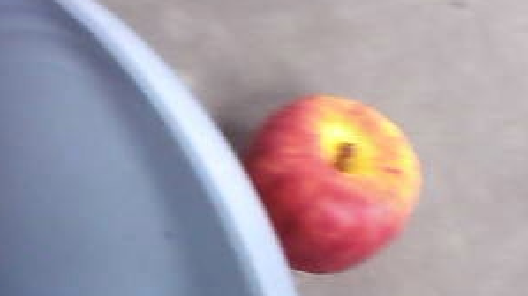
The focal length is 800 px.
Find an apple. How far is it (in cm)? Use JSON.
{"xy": [334, 182], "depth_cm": 32.8}
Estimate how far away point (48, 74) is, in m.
0.20
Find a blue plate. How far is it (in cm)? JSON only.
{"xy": [36, 266], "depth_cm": 22.6}
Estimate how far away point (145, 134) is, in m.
0.19
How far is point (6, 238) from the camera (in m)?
0.23
